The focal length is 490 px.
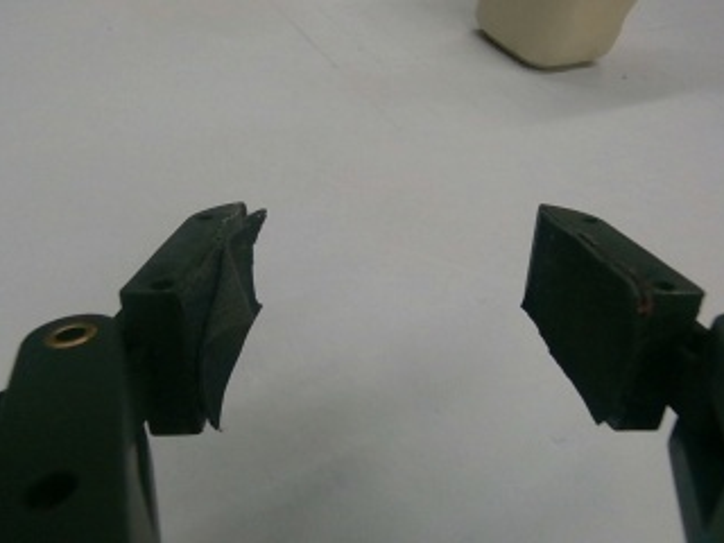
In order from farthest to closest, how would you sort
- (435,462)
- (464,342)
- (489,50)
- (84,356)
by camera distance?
1. (489,50)
2. (464,342)
3. (435,462)
4. (84,356)

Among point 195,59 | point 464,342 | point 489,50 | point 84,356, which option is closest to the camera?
point 84,356

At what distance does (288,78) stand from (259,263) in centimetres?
14.1

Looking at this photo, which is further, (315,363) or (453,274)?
(453,274)

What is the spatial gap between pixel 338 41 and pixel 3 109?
18.9 centimetres

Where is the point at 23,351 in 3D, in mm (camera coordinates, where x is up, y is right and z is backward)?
(-11, -47, -67)

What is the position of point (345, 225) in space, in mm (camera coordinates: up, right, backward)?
(19, -7, -197)

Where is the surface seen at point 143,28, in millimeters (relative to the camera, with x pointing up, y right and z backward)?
(144, -129, -287)

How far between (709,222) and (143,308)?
0.862 feet

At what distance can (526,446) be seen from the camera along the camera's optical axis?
144 mm

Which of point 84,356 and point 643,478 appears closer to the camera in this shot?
point 84,356

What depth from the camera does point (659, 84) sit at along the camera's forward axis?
34.4 centimetres

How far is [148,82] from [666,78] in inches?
13.81

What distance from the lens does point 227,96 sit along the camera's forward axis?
9.84 inches

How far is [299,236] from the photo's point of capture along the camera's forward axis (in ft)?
0.62

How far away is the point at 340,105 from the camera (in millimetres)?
259

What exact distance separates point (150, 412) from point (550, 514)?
0.11 meters

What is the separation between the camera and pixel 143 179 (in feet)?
0.65

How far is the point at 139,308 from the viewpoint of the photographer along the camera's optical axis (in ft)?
0.24

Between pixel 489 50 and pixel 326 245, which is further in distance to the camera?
pixel 489 50

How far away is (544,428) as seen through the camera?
0.15 m

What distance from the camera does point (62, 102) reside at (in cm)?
22.5

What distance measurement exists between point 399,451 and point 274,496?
1.41 inches
